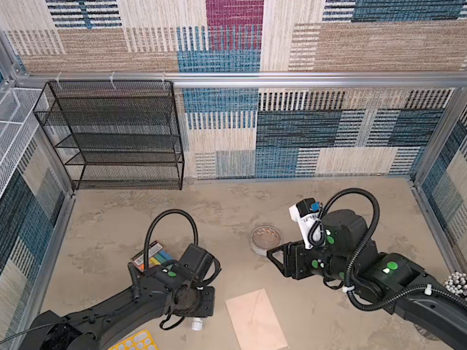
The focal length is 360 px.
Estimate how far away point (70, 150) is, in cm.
115.6
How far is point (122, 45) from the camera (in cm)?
89.6
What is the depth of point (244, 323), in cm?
91.3
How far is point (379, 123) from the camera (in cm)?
110.6
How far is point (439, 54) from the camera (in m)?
0.93
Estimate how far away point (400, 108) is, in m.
1.06
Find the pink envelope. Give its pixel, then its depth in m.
(257, 327), 0.901 m
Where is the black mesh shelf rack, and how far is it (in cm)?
(113, 134), 111.3 cm
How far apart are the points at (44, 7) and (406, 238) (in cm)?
111.3
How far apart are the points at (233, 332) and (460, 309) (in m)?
0.54
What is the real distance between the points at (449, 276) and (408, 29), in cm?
58.9
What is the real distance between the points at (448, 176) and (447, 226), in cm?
15.2
